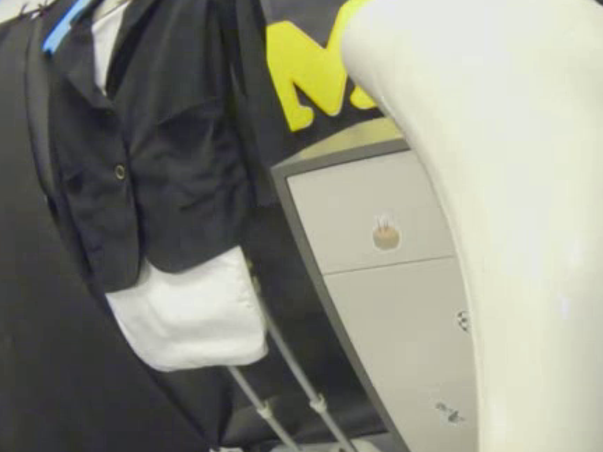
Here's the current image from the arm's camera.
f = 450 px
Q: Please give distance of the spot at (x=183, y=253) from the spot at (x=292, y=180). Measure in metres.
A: about 0.218 metres
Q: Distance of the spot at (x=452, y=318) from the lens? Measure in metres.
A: about 0.505 metres
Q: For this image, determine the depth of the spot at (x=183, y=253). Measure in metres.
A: about 0.628 metres
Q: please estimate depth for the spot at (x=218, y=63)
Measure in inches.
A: about 24.0 inches
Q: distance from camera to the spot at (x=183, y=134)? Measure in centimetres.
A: about 59.7 centimetres
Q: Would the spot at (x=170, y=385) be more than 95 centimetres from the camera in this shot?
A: yes
